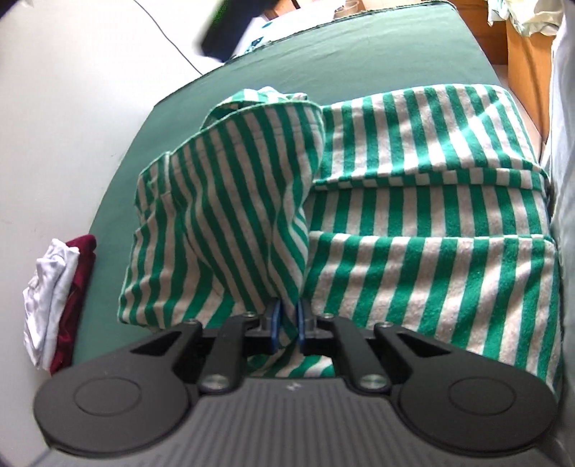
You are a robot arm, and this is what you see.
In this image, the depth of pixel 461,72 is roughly 184 millimetres.
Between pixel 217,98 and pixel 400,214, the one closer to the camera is pixel 400,214.
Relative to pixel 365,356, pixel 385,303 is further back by 68 millimetres.
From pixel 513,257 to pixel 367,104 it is 160 millimetres.
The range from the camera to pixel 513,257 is 110 millimetres.
